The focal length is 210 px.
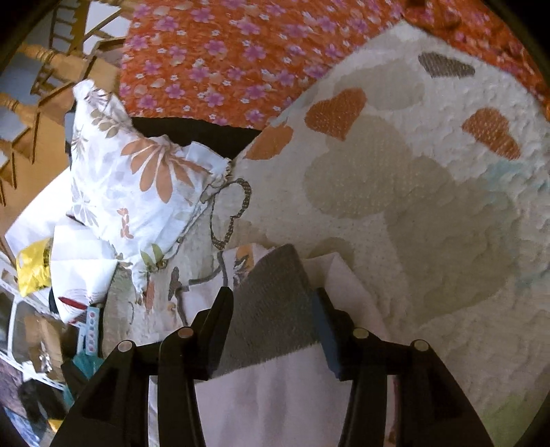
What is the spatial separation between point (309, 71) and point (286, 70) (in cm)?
4.1

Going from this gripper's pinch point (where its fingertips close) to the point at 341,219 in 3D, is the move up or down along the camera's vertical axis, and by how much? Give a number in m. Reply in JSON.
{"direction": "up", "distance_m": 0.052}

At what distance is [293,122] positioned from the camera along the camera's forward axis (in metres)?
0.275

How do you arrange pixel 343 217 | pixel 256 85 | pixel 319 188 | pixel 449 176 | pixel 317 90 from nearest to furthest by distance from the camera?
1. pixel 449 176
2. pixel 343 217
3. pixel 319 188
4. pixel 317 90
5. pixel 256 85

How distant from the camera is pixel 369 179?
167 millimetres

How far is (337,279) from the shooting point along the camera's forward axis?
0.495ft

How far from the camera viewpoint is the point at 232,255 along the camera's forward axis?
0.236 metres

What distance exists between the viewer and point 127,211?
1.188 feet

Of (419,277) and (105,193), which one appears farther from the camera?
(105,193)

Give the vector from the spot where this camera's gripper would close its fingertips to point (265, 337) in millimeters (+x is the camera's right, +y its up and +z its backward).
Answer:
(-6, -43, -25)

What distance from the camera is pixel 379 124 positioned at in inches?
6.69

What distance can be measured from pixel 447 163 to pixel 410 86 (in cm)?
11.2

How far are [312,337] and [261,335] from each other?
47 millimetres

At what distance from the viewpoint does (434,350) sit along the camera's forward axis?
0.092m

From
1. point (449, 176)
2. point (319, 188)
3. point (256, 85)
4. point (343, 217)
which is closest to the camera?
point (449, 176)

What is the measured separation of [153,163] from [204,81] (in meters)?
0.170

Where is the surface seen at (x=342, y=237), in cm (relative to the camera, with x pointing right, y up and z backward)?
(5.9, -0.1, -17.2)

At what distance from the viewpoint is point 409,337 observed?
0.108m

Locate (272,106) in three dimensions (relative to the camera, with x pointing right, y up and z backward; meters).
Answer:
(0.001, 0.242, -0.341)

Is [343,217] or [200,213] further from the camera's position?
[200,213]

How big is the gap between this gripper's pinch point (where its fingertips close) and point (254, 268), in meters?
0.054

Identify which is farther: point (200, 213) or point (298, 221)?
point (200, 213)

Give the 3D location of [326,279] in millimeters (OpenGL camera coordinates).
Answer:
(41, -33, -155)

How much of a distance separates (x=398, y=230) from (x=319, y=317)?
9.4cm

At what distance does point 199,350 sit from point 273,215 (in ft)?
0.591

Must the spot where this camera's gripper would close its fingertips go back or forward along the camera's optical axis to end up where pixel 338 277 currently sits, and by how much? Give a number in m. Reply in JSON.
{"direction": "forward", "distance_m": 0.022}

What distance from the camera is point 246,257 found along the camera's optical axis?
220mm
